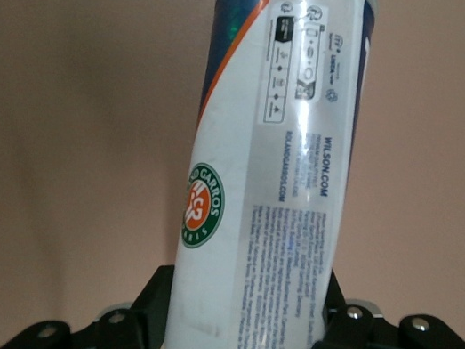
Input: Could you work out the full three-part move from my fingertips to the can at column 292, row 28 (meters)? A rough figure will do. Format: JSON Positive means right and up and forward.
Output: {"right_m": 0.02, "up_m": 0.11, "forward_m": -0.02}
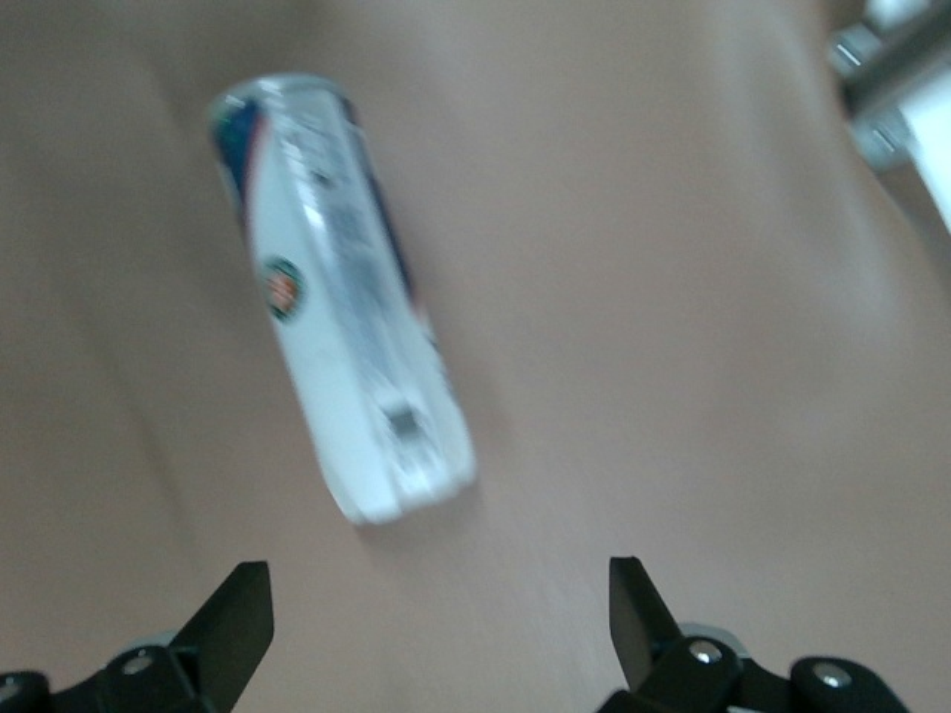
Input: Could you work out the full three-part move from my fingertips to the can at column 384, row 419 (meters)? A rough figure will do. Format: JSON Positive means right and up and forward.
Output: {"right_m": -0.03, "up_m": 0.02, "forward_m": 0.11}
